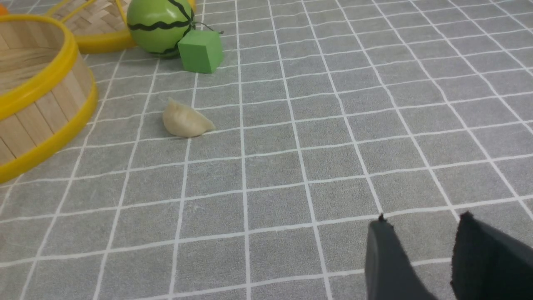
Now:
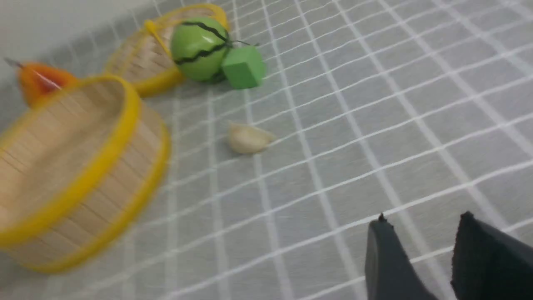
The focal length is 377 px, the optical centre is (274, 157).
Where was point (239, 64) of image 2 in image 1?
[197, 46]
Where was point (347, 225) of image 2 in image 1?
[259, 229]
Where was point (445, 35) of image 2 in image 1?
[401, 76]
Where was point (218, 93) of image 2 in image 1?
[167, 69]
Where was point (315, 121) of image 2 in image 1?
[257, 121]
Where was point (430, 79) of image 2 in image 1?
[377, 111]
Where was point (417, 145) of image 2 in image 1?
[348, 168]
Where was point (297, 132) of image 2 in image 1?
[238, 128]
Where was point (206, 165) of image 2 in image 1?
[130, 136]
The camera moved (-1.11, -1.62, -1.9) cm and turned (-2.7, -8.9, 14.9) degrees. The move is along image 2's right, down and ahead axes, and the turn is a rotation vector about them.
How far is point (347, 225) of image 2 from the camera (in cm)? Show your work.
Same point in image 1: (259, 229)
Lens distortion: small
With the camera's turn undone = (259, 229) rotated by (2.7, 8.9, -14.9) degrees = (334, 205)
Disparity in y = 205 - 225 = -20 px
Pixels from centre = 205 - 157 = 48 px
Depth = (focal length × move down - pixels from centre × move ahead) / disparity = (377 × (-1.62) - 48 × (-1.9)) / (-20) = (-610.74 - (-91.2)) / (-20) = -519.54 / (-20) = 26.0 cm
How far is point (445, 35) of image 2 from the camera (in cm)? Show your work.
Same point in image 1: (401, 76)
Lens distortion: small
With the camera's turn undone = (401, 76) rotated by (2.7, 8.9, -14.9) degrees = (442, 11)
Disparity in y = 11 - 35 = -24 px
Pixels from centre = 11 - 157 = -146 px
Depth = (focal length × move down - pixels from centre × move ahead) / disparity = (377 × (-1.62) - (-146) × (-1.9)) / (-24) = (-610.74 - 277.4) / (-24) = -888.14 / (-24) = 37.0 cm
